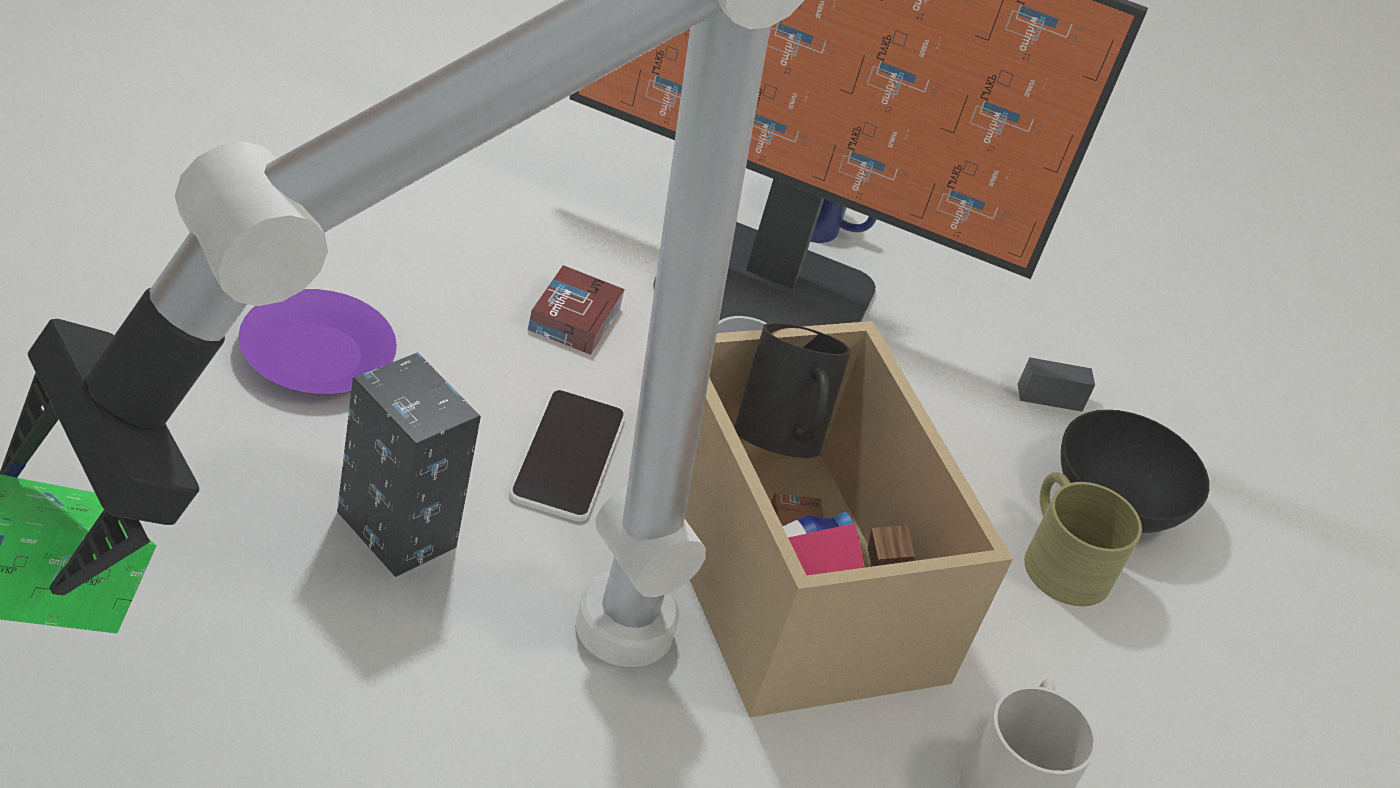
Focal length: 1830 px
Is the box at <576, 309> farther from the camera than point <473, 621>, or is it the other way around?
My answer is the box at <576, 309>.

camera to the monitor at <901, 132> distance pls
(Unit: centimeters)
About 182 cm.

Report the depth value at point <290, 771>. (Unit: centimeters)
Roughly 143 cm.

